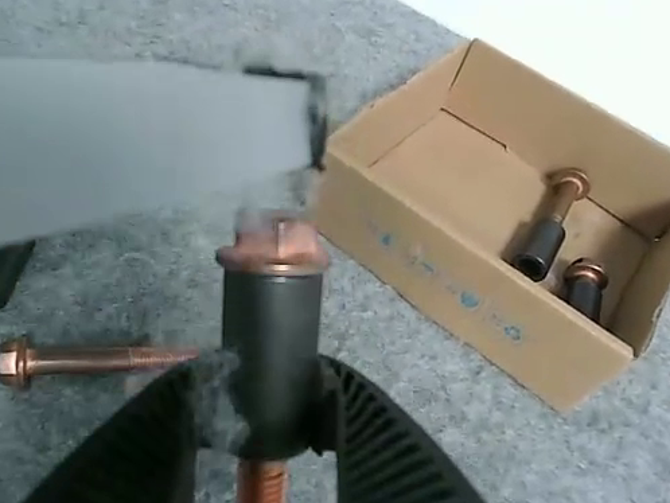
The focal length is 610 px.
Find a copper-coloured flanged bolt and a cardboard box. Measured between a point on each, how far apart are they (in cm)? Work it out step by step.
Copper-coloured flanged bolt: at (585, 279), depth ≈ 32.7 cm
Cardboard box: at (433, 186), depth ≈ 36.9 cm
Difference in the image plane ≈ 9.0 cm
Depth difference = 36.9 - 32.7 = 4.2 cm
Distance = √(difference in the image plane² + depth difference²) = √(9.0² + 4.2²) = 9.9 cm
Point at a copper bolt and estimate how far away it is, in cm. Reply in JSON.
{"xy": [23, 361], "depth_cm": 22.4}
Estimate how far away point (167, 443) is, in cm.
9.7
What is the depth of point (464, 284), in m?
0.27
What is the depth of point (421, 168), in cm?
37.7
